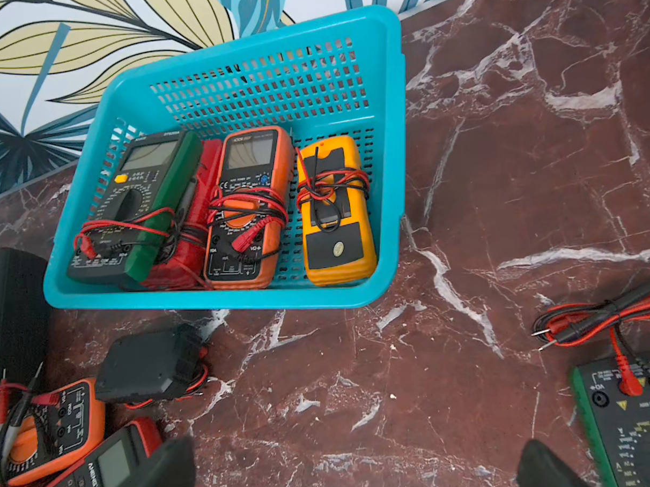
Of the small yellow multimeter at (331, 177) and the orange multimeter at (256, 161), the object with the larger distance to the gripper's fingertips is the orange multimeter.
direction to move the green multimeter at (156, 170) to reach the small yellow multimeter at (331, 177), left or right: right
Moving the green multimeter at (156, 170) over to the teal basket at (313, 76) requires a horizontal shift in the frame to the right.
